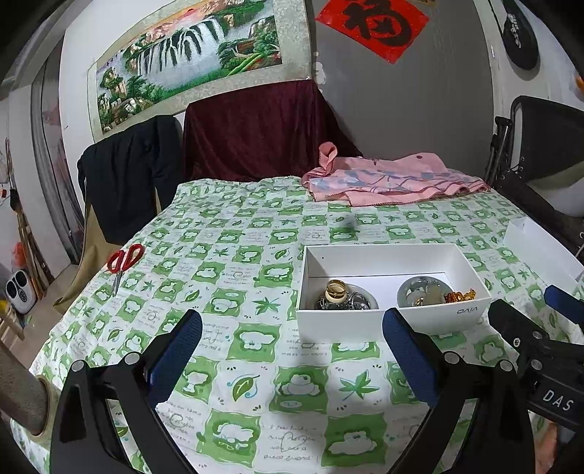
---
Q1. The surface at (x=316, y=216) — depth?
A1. about 401 mm

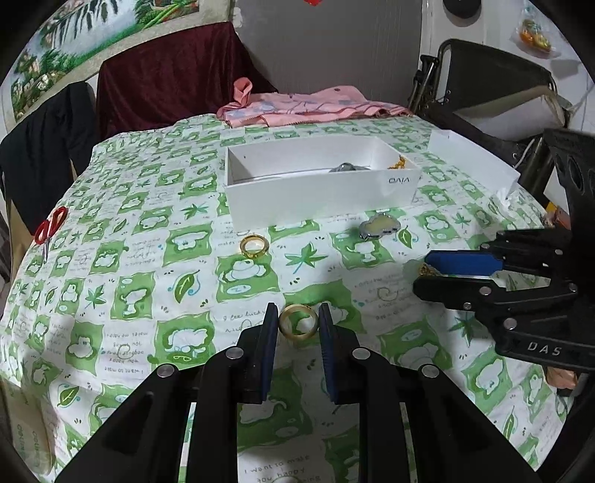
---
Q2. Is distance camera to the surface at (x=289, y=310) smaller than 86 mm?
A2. no

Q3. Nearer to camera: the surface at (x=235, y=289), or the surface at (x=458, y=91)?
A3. the surface at (x=235, y=289)

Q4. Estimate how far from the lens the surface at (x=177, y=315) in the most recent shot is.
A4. about 135 mm

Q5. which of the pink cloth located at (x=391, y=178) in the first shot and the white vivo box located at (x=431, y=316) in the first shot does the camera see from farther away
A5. the pink cloth

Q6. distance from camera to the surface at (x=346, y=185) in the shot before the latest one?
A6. about 482 mm

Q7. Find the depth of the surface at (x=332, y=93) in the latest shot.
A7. about 651 mm

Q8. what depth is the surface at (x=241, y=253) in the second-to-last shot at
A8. about 323 mm

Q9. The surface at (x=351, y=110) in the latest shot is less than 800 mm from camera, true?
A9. yes

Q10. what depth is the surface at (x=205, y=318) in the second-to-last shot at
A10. about 221 mm

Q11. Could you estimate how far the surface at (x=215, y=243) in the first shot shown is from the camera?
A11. about 357 mm

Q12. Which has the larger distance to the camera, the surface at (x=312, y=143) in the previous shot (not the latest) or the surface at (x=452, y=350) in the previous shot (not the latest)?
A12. the surface at (x=312, y=143) in the previous shot (not the latest)

